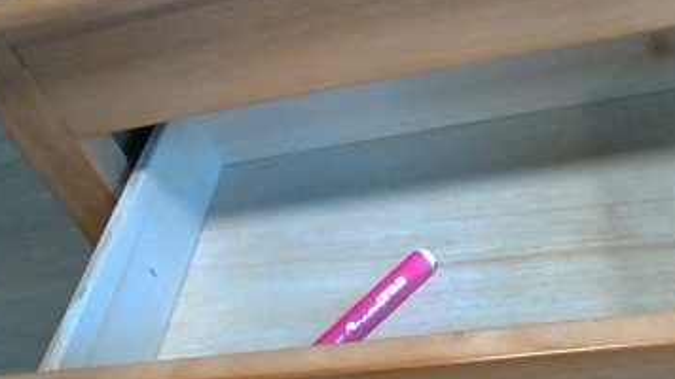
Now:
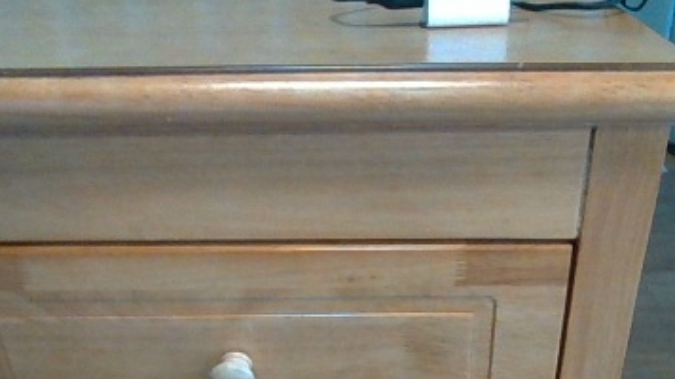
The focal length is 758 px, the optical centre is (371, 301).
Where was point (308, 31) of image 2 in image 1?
out of view
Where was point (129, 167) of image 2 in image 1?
[287, 20]
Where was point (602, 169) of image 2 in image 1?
out of view
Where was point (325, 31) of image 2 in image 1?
out of view
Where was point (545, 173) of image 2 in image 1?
out of view
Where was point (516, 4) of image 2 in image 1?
out of view
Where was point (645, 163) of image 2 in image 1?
out of view
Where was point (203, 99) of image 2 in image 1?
out of view
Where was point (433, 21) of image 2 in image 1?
out of view
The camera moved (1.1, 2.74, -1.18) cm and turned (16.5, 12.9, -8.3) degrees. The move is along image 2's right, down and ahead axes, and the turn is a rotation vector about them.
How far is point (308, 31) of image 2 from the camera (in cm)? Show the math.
Same point in image 1: out of view, so can't triangulate
Estimated depth ≈ 40.8 cm
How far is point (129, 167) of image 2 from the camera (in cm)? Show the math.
Same point in image 1: (287, 20)
Lens distortion: small
Corrected for the turn = (287, 20) rotated by (-16.5, -12.9, 8.3) degrees = (144, 222)
Parallax in y = 222 − 167 = 55 px
Pixels from centre = 222 − 301 = -79 px
Depth = (focal length × move down − pixels from centre × move ahead) / parallax = (758 × 2.74 − (-79) × (-1.18)) / 55 = (2076.92 − 93.22) / 55 = 1983.7 / 55 = 36.1 cm
